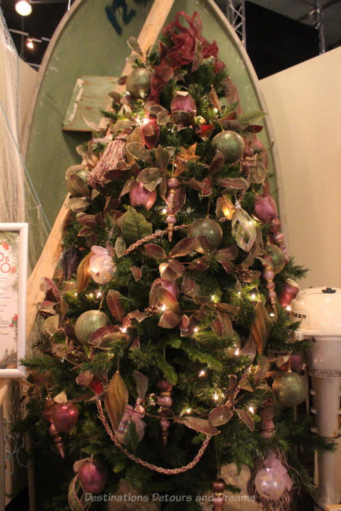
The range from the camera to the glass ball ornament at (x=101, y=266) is 169 cm.
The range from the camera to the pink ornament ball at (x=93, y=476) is 162 cm.
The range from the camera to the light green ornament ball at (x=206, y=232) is 163 cm.
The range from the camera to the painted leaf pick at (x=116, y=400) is 153 cm.
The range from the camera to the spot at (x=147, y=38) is 218 cm.
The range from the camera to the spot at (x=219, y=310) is 162 cm.
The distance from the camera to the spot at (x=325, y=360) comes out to 190 cm.
